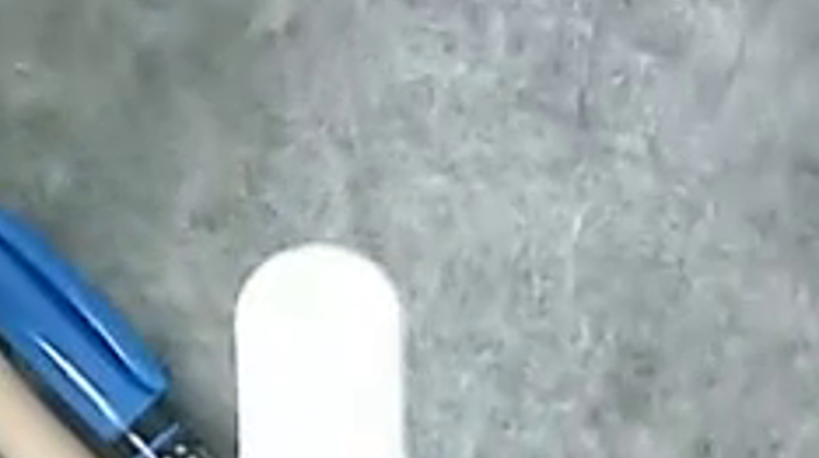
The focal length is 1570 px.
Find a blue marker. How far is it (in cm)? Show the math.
Pixel: (1, 274)
Edges: (70, 425), (151, 352)
Size in the image = √((151 − 70)² + (425 − 352)²) = 109 px
Physical size ≈ 1.7 cm
Depth = focal length × physical size ÷ size in the image = 1570 × 1.7 ÷ 109 = 24.5 cm
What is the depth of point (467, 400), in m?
0.248
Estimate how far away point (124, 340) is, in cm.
24.0
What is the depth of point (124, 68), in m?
0.241
